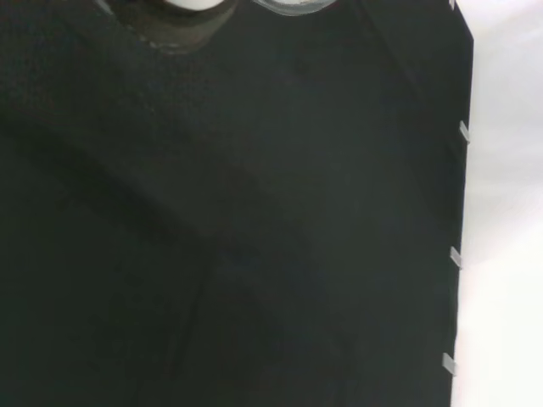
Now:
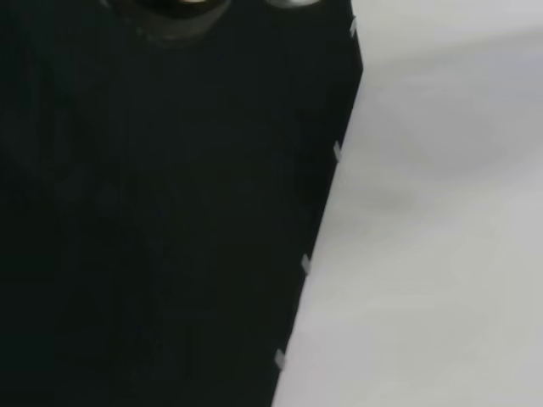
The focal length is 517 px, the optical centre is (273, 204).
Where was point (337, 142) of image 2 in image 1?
[462, 123]
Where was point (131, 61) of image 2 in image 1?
[232, 83]
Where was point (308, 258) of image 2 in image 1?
[457, 251]
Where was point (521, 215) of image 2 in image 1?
out of view
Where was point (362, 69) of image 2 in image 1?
[472, 40]
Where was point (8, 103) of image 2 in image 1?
[129, 145]
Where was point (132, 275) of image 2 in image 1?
[275, 291]
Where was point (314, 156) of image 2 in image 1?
[439, 141]
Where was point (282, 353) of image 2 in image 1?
[449, 357]
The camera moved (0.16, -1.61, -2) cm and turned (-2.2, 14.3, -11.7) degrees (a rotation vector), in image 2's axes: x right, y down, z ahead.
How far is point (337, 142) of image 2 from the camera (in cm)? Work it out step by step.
Same point in image 1: (462, 123)
Lens distortion: small
With the camera's turn undone = (462, 123) rotated by (2.2, -14.3, 11.7) degrees = (340, 133)
Disparity in y = 133 - 142 = -9 px, too small to triangulate
Estimated depth ≈ 102.4 cm
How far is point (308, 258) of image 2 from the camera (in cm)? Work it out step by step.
Same point in image 1: (457, 251)
Lens distortion: small
With the camera's turn undone = (457, 251) rotated by (2.2, -14.3, 11.7) degrees = (311, 251)
Disparity in y = 251 - 258 = -7 px, too small to triangulate
Estimated depth ≈ 90.5 cm
